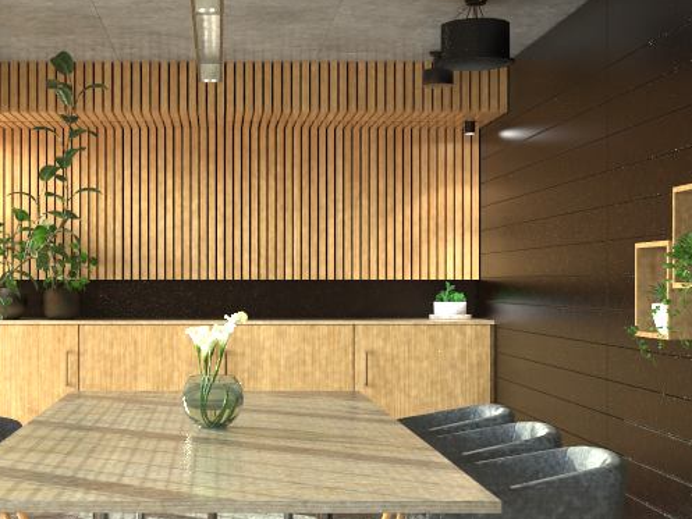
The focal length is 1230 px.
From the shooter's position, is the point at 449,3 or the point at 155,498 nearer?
the point at 155,498

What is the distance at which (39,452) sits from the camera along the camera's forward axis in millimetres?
4835

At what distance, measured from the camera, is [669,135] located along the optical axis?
6983 mm

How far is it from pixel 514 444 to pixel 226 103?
610 centimetres

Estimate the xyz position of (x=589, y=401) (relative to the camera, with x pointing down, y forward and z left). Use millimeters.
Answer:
(943, 8391, -1602)

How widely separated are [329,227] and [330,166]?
577 millimetres

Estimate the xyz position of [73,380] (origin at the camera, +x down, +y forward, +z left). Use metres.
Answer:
(1.08, 10.81, 2.43)

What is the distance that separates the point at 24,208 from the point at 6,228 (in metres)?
0.26

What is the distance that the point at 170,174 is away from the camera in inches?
454

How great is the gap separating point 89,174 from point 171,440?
267 inches

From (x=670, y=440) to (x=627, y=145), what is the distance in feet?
6.00

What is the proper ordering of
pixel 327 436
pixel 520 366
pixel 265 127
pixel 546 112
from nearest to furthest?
1. pixel 327 436
2. pixel 546 112
3. pixel 520 366
4. pixel 265 127

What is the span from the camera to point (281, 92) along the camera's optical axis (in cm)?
1075

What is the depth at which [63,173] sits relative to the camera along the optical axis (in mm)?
11631

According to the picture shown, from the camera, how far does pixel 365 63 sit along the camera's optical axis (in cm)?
1070

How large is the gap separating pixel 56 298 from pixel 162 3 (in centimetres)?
365

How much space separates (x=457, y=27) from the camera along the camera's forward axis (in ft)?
26.9

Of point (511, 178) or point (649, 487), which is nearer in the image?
point (649, 487)

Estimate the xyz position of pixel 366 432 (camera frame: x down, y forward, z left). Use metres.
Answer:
(0.79, 5.67, -0.09)

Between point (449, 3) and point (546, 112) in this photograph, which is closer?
point (449, 3)

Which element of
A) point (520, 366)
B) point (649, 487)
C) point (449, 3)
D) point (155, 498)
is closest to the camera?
point (155, 498)

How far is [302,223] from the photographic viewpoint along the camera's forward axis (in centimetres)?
1166

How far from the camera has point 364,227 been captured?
1171 cm
